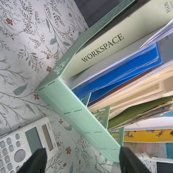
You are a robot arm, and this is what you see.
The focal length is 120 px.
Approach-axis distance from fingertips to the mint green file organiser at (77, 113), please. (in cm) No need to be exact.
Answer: 15 cm.
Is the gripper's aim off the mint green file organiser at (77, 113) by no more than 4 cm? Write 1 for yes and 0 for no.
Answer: 0
